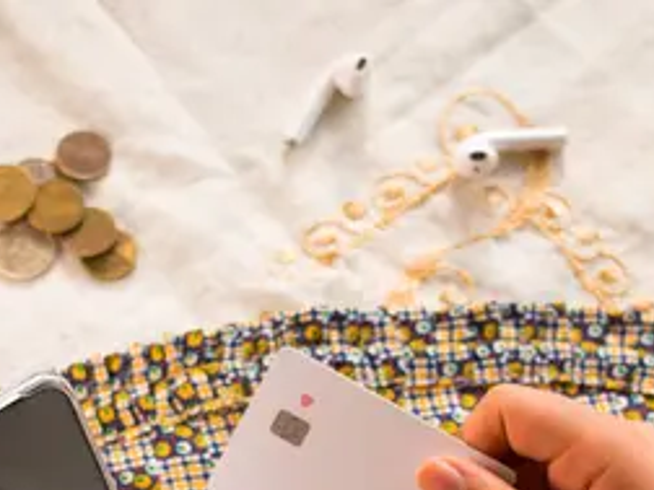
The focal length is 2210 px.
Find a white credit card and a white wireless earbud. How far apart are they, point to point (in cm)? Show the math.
White credit card: at (346, 480), depth ≈ 70.0 cm
White wireless earbud: at (504, 143), depth ≈ 78.2 cm
Difference in the image plane ≈ 13.5 cm
Depth difference = 78.2 − 70.0 = 8.2 cm
Straight-line distance = √(difference in the image plane² + depth difference²) = √(13.5² + 8.2²) = 15.8 cm
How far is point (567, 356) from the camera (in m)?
0.76
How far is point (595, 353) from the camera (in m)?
0.76
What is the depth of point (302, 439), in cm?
70.1
